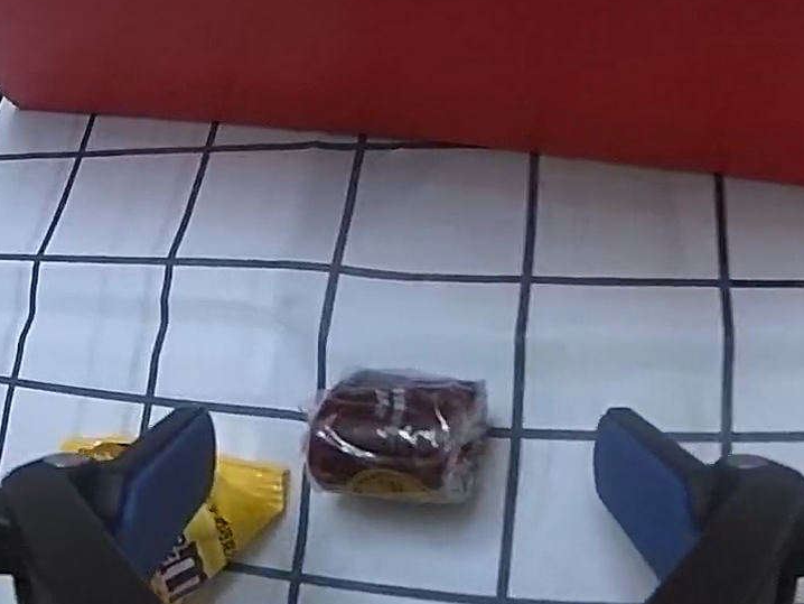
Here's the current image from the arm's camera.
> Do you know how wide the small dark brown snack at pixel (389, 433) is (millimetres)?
Close to 34 mm.
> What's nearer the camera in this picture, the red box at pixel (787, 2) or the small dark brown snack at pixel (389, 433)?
The red box, it seems.
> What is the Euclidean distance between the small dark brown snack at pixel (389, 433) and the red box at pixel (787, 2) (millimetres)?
Roughly 110 mm.
